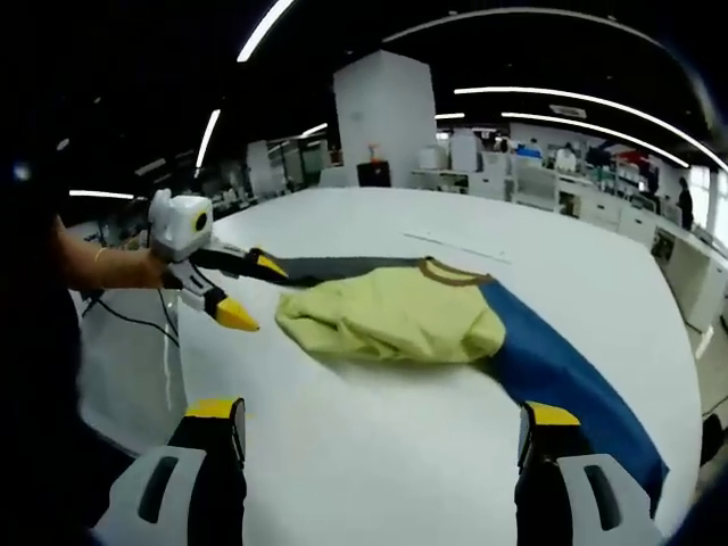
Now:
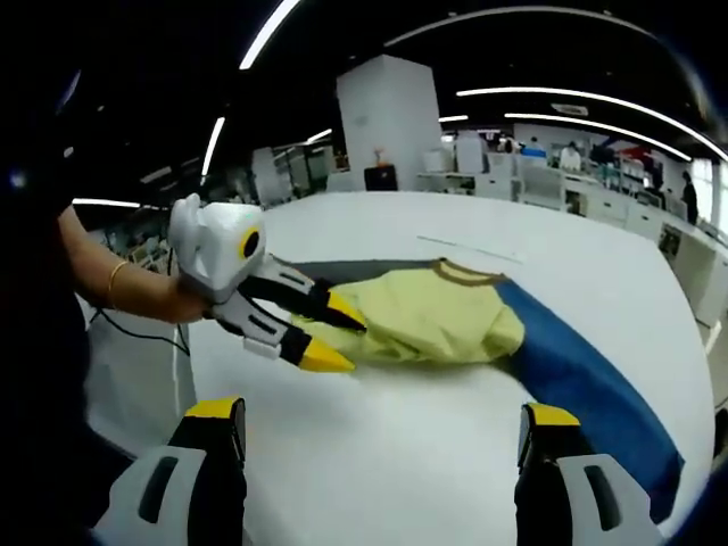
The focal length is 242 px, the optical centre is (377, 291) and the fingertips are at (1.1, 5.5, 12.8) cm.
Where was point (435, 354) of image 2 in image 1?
[413, 353]
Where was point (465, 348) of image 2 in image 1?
[445, 348]
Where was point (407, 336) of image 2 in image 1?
[387, 334]
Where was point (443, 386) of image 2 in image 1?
[423, 385]
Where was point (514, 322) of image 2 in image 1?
[496, 323]
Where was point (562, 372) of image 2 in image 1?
[543, 375]
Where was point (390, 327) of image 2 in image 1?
[371, 324]
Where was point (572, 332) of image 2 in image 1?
[555, 335]
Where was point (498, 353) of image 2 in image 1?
[478, 354]
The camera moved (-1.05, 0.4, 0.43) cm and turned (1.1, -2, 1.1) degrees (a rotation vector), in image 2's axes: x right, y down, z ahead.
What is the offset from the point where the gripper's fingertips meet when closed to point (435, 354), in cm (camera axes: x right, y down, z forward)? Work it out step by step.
In image 1: (413, 353)
Lens distortion: small
With the camera's turn undone = (413, 353) rotated by (-1.1, 2, -1.1) degrees = (423, 358)
Shift in x = 423 − 435 = -12 px
Pixels from centre = 423 − 377 = 46 px
Depth = (focal length × move right − pixels from centre × move ahead) ÷ shift = (242 × (-1.05) − 46 × 0.43) ÷ (-12) = (-254.1 − 19.78) ÷ (-12) = -273.88 ÷ (-12) = 22.8 cm
Right of the camera ≈ 5.7 cm
Down from the camera ≈ 6.2 cm
From the fingertips = (right, down, depth) − fingertips = (5.7, 6.2, 22.8) − (1.1, 5.5, 12.8) = (4.6, 0.7, 10.0) cm
Would the fingertips close on that exact spot? no
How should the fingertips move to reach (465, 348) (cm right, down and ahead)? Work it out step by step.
In image 1: (445, 348)
Lens distortion: small
With the camera's turn undone = (445, 348) rotated by (-1.1, 2, -1.1) degrees = (456, 352)
Shift in x = 456 − 465 = -9 px, too small to triangulate
Depth by eye ≈ 22.7 cm
Right of the camera ≈ 8.9 cm
Down from the camera ≈ 5.8 cm
From the fingertips = (right, down, depth) − fingertips = (8.9, 5.8, 22.7) − (1.1, 5.5, 12.8) = (7.8, 0.3, 9.9) cm
Would the fingertips close on that exact spot? no
